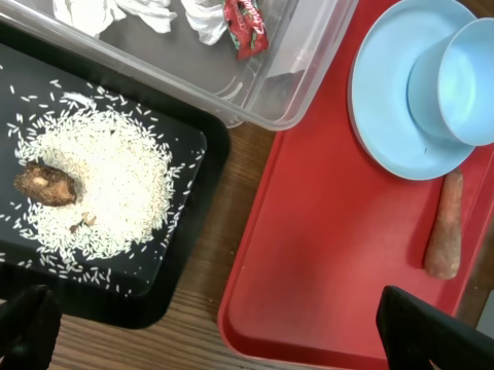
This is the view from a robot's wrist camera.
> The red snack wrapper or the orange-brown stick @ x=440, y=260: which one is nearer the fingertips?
the red snack wrapper
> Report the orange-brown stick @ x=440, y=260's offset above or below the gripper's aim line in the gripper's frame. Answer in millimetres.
down by 166 mm
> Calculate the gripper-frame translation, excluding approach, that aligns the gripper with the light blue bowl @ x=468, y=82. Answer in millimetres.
right by 275 mm, then up by 14 mm
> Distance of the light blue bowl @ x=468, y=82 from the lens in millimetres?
363 mm
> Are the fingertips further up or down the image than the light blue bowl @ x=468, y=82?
down
